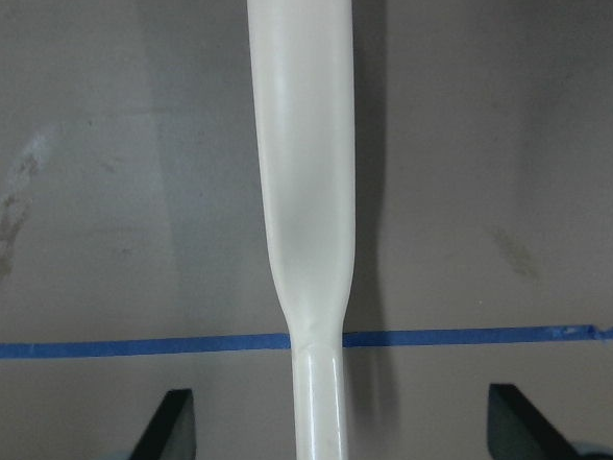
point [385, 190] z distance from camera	0.26 m
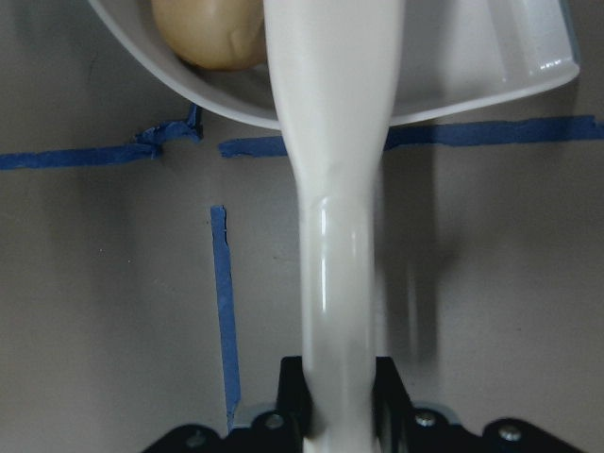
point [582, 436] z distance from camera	0.20 m
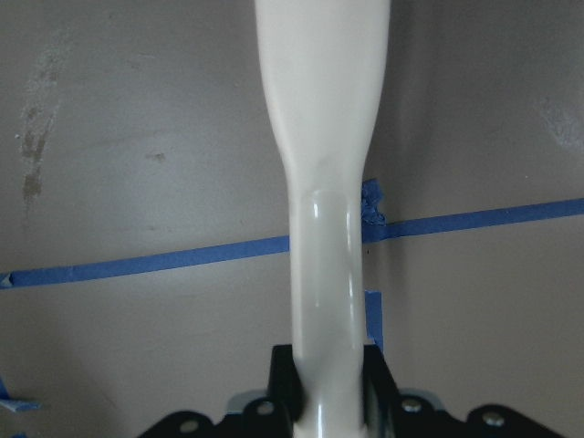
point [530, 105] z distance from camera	0.22 m
